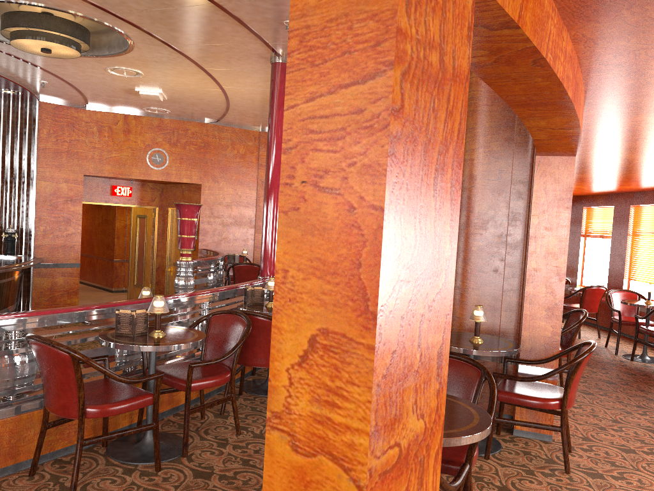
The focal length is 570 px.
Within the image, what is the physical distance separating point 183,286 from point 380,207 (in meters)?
6.73

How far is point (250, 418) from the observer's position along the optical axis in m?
4.20

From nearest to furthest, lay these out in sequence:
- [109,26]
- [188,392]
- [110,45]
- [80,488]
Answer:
1. [80,488]
2. [188,392]
3. [109,26]
4. [110,45]

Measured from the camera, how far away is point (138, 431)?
3.15 metres

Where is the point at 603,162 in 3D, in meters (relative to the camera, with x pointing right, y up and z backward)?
(2.77, 0.91, -5.67)

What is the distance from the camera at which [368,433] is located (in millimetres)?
1073

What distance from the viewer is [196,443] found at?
3.68m

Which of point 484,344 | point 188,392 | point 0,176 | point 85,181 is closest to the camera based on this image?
point 188,392

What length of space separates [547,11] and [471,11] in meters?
0.68

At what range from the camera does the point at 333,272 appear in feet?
3.68

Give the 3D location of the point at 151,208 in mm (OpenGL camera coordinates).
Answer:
(-3534, 896, -11375)

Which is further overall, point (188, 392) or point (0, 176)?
point (0, 176)

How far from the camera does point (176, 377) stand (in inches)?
140

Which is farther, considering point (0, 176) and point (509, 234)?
point (0, 176)

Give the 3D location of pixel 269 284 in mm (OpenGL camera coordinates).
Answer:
(-497, -268, -4929)

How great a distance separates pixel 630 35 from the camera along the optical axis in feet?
7.00

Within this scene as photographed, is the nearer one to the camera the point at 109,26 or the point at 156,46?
the point at 109,26

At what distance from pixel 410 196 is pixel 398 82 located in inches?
8.7

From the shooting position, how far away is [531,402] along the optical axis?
11.8ft

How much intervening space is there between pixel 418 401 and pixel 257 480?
2284 mm

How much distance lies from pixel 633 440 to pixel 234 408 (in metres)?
2.96

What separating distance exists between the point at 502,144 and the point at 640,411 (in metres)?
2.68

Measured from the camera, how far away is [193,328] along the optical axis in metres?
3.77
